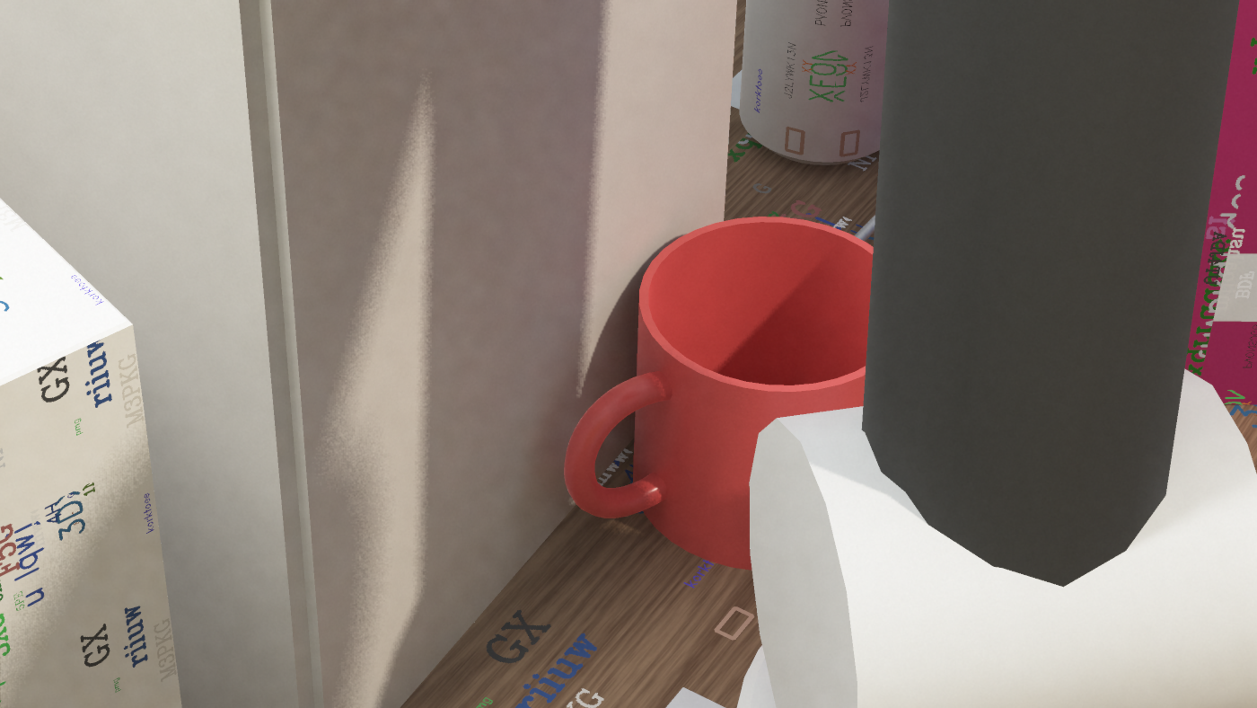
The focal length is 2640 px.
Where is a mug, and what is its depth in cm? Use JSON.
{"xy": [740, 329], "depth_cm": 91.7}
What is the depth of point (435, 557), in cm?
80.8
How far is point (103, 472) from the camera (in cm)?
54.3
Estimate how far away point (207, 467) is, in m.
0.72
